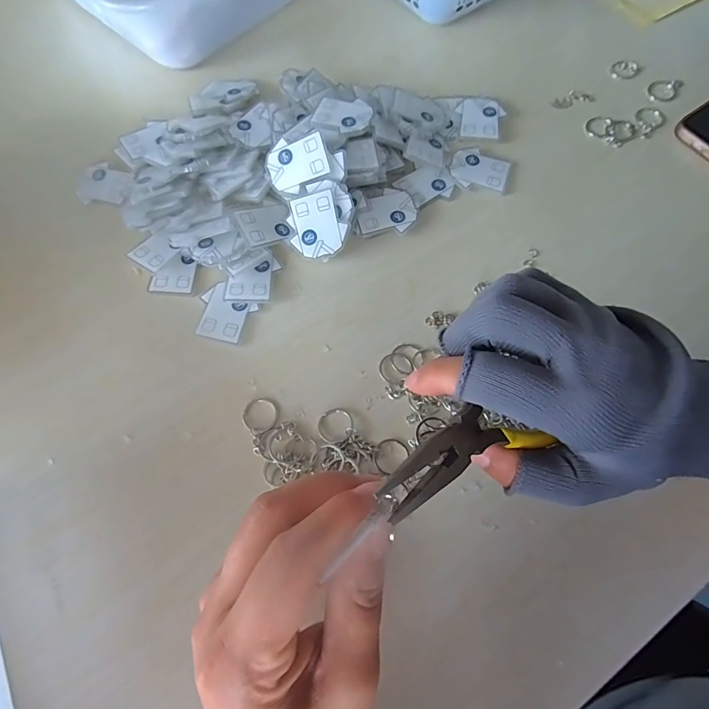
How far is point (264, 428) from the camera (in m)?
0.288
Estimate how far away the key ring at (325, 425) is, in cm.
28.6
